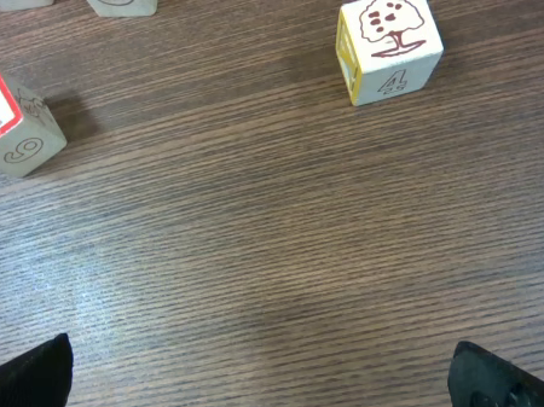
Q: Which direction, right or left as seen in the image, should the cube at (3, 126) be nudged to get it closer to the tree drawing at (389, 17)?
Options: right | left
A: right
Q: Sweeping a ruler's edge bottom-to-top across the picture, which object does it meet first, the cube at (3, 126) or the tree drawing?
Options: the tree drawing | the cube
A: the cube
Q: If columns are counted from the image's right edge, is the tree drawing's column number minus the cube at (3, 126)'s negative or positive?
Options: negative | positive
A: negative
Q: With y growing downward, would a filter keeping objects whose y is greater than the y of the cube at (3, 126) keep the tree drawing?
Options: yes | no
A: no
